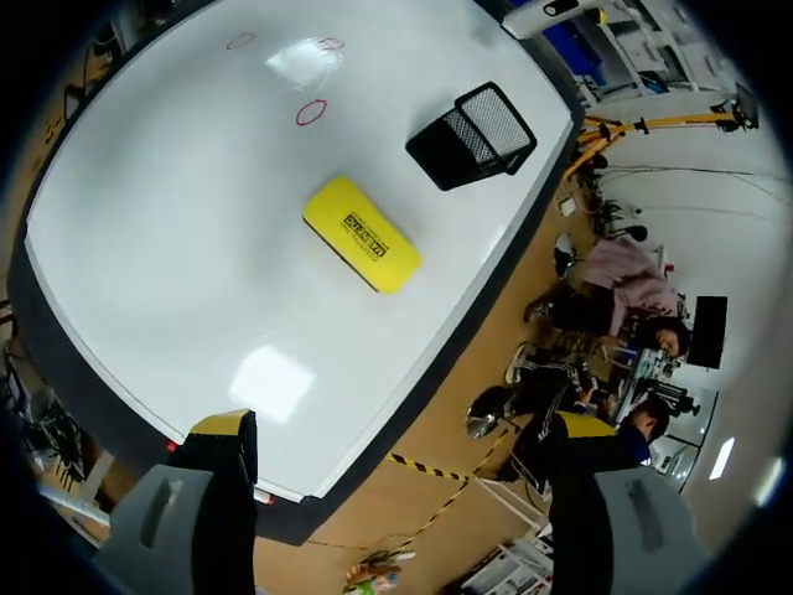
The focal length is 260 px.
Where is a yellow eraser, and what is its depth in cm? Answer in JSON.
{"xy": [340, 213], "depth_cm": 20.1}
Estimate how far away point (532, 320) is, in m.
1.505
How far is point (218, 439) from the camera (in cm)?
6.2
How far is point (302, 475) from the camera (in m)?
0.239
